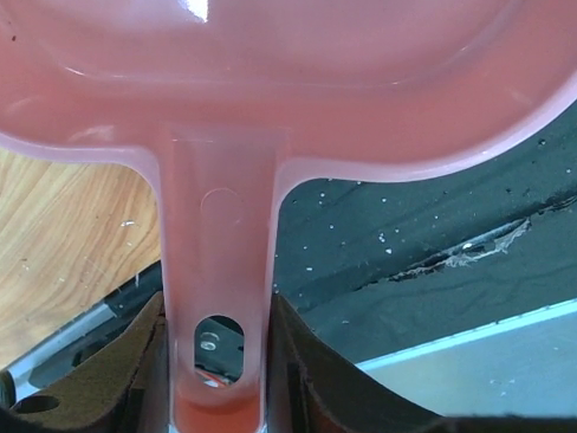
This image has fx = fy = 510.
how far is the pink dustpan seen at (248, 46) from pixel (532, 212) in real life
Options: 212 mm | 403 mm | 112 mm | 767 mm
112 mm
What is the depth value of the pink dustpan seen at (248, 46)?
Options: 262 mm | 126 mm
126 mm
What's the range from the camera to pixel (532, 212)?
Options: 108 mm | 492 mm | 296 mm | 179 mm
179 mm
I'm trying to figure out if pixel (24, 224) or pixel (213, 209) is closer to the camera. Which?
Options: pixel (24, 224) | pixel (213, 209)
pixel (213, 209)
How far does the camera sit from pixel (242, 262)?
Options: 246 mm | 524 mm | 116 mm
116 mm
